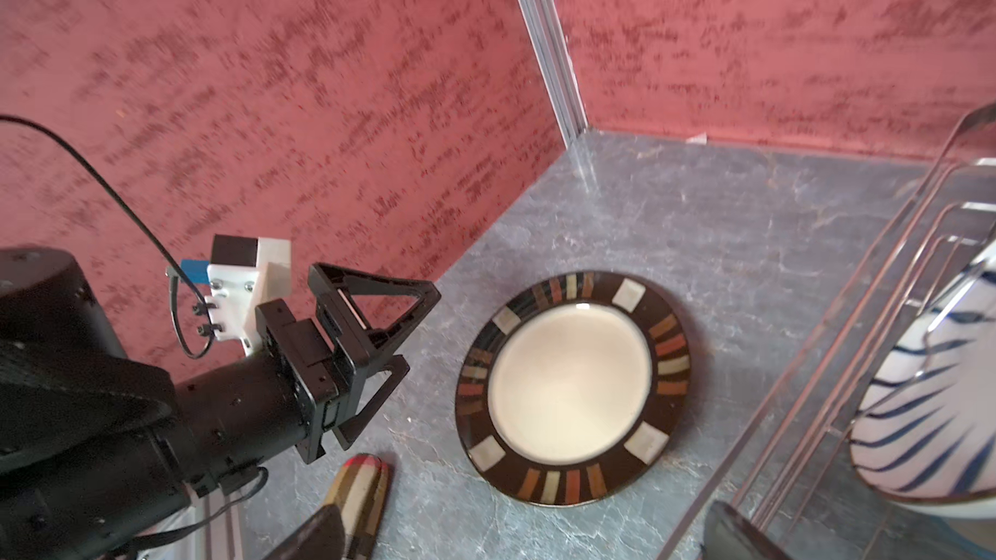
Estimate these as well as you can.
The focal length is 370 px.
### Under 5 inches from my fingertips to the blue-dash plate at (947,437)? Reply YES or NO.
NO.

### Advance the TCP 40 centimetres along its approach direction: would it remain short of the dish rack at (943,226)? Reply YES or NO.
NO.

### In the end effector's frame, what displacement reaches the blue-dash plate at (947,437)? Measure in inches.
Right by 8.0 inches; down by 1.4 inches; forward by 2.6 inches.

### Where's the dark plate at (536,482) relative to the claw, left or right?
Right.

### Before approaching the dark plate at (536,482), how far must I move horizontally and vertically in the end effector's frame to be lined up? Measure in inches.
Right by 0.7 inches; down by 6.1 inches.

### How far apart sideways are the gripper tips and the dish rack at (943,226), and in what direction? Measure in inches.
Right by 13.8 inches.

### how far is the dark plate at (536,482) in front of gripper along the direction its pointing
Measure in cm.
14.5 centimetres.

